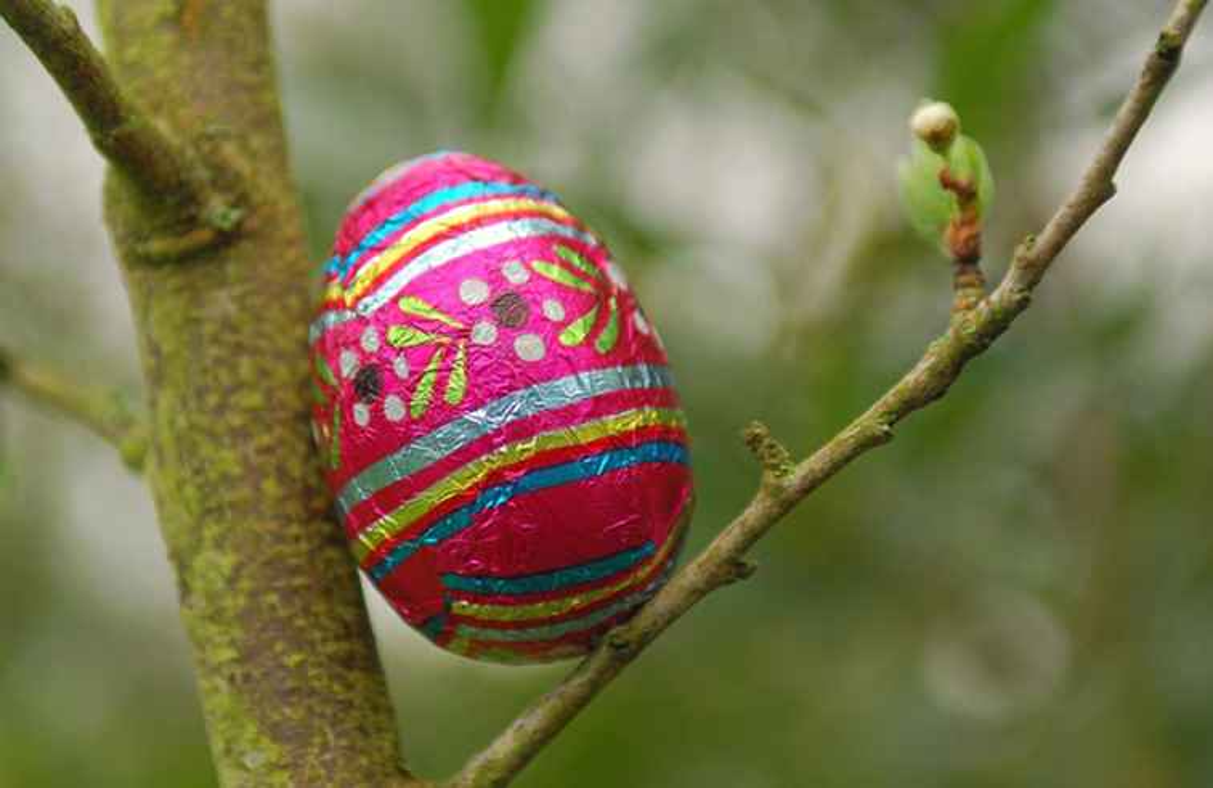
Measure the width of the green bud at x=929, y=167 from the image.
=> 7 millimeters.
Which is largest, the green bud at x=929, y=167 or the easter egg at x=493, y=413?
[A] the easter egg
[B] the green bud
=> A
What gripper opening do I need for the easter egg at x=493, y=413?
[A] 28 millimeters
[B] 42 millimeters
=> A
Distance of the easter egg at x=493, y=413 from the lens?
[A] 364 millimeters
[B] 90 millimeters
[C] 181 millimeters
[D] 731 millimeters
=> C
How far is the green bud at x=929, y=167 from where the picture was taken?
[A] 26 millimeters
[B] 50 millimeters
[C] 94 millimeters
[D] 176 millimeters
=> D
